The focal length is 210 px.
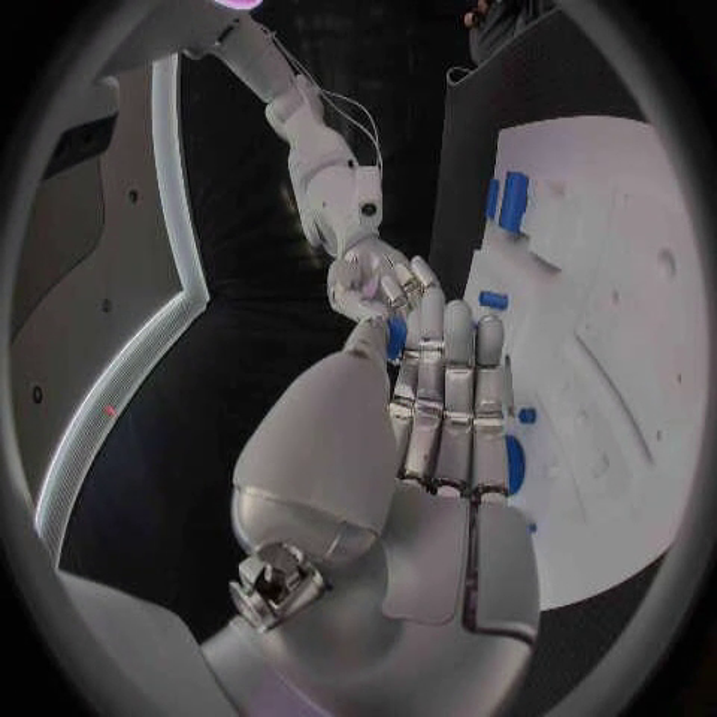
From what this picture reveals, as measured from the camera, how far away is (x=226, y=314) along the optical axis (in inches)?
52.01

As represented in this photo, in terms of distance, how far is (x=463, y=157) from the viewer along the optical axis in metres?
0.32

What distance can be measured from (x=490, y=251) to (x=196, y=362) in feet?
4.80

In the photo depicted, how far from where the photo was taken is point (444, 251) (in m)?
0.47

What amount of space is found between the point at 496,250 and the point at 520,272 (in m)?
0.07

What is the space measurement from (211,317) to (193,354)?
13.95 inches

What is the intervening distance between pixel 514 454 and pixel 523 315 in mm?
127

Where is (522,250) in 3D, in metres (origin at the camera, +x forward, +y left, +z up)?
(0.187, -0.196, 0.106)

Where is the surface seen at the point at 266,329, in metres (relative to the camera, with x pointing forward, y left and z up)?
(1.150, 0.578, 0.142)

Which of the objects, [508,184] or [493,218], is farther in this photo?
[493,218]

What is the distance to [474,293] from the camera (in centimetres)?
29.8

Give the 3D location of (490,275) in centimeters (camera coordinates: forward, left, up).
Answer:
(25.3, -19.0, 9.8)

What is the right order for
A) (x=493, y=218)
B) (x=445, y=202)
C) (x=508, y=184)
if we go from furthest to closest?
(x=445, y=202) → (x=493, y=218) → (x=508, y=184)

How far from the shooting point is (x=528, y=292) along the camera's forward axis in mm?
180

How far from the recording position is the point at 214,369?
3.194 feet

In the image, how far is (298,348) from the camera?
3.394 feet

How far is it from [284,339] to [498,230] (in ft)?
3.48

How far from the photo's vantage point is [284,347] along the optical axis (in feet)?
3.42

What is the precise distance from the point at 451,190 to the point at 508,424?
0.44 m

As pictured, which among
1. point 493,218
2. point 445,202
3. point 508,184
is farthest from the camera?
point 445,202

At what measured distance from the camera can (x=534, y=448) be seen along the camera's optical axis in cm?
16.0

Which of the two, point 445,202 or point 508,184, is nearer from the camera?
point 508,184
